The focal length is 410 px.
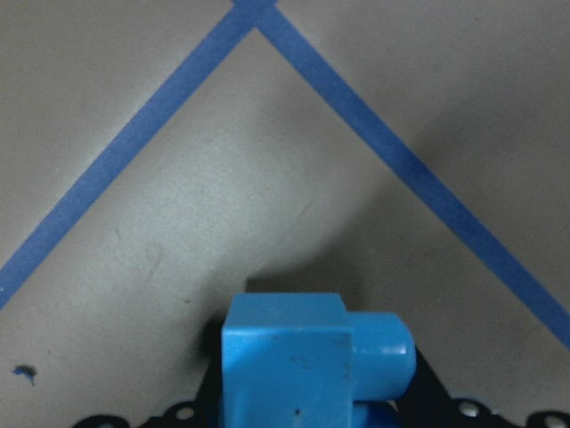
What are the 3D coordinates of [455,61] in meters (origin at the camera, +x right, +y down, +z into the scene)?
(0.061, -0.056, 0.150)

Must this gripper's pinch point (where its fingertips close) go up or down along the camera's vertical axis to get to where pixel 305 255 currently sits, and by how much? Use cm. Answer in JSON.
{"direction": "up", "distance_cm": 4.2}

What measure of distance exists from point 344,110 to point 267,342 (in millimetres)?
87

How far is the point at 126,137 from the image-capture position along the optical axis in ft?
0.50

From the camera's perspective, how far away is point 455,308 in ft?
0.54

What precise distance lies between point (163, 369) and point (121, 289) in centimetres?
3.7

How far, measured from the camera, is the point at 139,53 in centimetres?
14.8

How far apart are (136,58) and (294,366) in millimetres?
118

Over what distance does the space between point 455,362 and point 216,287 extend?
0.10 metres

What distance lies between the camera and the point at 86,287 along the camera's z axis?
16.1 centimetres

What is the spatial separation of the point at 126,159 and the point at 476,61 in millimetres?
133

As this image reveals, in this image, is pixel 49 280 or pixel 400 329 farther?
pixel 49 280

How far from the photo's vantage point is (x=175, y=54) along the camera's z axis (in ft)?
0.49

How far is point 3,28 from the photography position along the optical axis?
0.479ft

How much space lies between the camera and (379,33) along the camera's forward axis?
0.15m

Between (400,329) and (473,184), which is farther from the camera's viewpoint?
(473,184)

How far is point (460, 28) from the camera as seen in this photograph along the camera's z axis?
14.8 cm

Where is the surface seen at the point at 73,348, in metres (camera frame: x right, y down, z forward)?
(-0.085, 0.053, 0.165)

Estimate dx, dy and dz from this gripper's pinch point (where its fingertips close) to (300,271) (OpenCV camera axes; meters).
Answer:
(-0.007, -0.036, 0.001)

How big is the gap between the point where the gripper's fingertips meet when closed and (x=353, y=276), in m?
0.04

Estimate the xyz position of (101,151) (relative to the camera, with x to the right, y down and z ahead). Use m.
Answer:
(-0.069, -0.024, 0.153)

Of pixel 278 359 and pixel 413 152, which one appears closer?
pixel 278 359

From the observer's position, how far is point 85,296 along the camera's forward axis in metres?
0.16

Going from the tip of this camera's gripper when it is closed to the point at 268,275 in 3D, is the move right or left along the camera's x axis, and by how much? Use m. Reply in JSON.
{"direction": "left", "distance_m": 0.020}

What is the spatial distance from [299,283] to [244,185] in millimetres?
44
